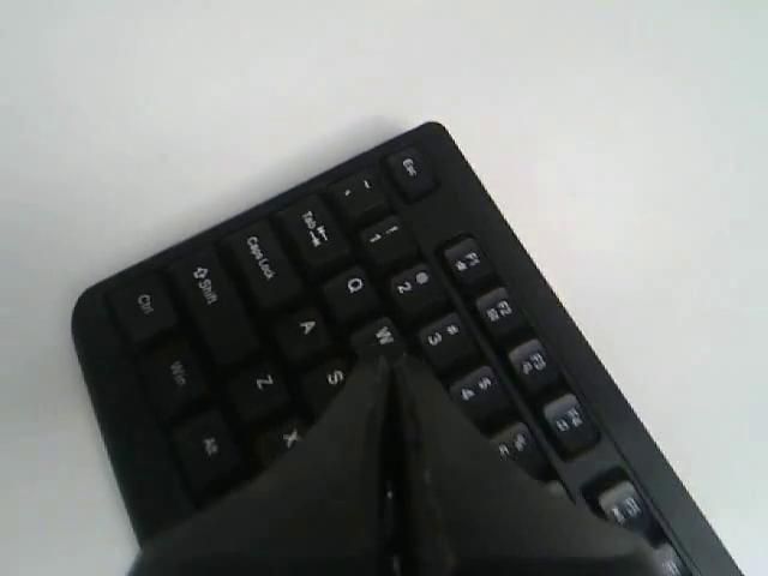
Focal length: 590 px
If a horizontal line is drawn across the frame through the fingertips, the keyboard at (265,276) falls above it.
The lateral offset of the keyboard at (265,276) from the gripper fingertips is 38 mm left.
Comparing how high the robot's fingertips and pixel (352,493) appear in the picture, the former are higher.
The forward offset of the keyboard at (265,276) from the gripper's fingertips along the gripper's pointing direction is 73 mm.
